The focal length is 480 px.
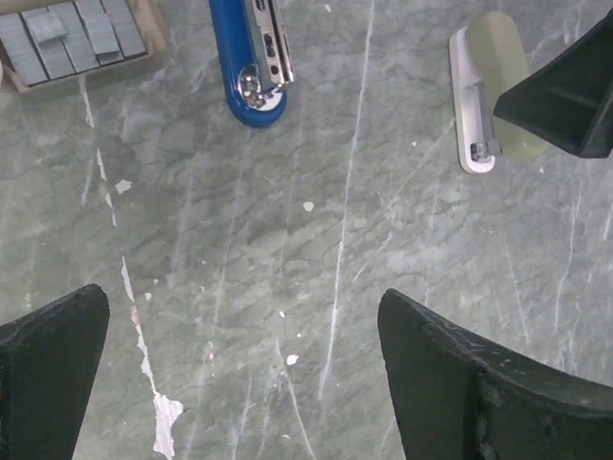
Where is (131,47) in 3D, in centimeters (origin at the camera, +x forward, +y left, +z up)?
(24.7, 9.4, 9.7)

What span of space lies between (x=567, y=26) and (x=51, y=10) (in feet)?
1.366

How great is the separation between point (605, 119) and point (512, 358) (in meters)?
0.190

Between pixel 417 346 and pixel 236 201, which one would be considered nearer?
pixel 417 346

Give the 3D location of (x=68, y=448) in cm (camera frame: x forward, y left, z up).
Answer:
(11.4, 6.1, -5.6)

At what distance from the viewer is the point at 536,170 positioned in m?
0.409

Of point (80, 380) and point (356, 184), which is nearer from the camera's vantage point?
point (80, 380)

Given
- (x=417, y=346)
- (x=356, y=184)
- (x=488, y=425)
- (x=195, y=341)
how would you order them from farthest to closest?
(x=356, y=184), (x=195, y=341), (x=417, y=346), (x=488, y=425)

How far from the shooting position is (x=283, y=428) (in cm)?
28.5

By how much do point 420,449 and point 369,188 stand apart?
0.748 feet

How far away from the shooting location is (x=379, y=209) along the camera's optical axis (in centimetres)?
32.8

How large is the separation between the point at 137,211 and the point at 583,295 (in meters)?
0.382

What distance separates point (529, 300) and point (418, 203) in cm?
13.6

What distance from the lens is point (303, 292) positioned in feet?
0.971

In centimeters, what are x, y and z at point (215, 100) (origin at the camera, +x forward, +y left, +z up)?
(27.4, 5.4, 7.5)

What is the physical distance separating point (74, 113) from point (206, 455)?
0.654 ft

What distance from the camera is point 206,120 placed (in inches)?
10.66

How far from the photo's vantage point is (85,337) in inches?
4.88

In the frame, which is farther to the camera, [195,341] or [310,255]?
[310,255]

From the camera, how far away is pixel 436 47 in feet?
1.190

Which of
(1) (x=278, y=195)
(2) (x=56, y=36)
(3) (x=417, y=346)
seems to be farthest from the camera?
(1) (x=278, y=195)

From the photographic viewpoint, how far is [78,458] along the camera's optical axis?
0.227m

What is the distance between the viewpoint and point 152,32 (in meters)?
0.252
